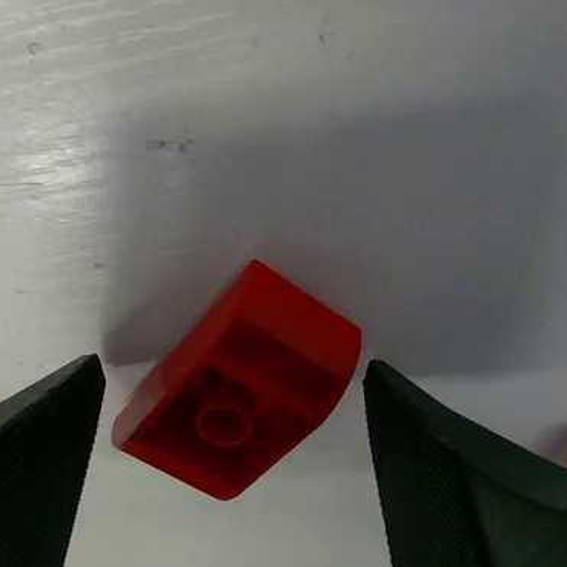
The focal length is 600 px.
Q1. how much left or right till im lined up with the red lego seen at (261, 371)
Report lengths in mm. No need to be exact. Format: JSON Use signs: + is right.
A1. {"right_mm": 8}

